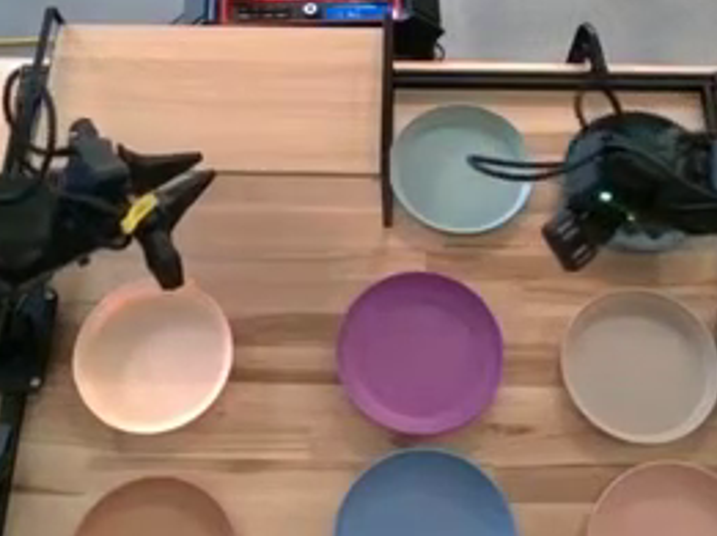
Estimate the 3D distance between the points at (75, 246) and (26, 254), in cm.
6.1
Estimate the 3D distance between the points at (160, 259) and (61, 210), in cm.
10.0
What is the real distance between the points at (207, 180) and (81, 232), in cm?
13.0
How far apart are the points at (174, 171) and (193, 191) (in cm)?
3.5
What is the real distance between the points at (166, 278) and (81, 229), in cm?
8.4
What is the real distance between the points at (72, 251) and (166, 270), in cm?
8.7
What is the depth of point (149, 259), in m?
0.76
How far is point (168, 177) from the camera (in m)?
0.84
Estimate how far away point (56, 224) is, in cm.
75.6
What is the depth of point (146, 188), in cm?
83.9
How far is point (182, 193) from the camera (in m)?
0.81
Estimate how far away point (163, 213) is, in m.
0.78
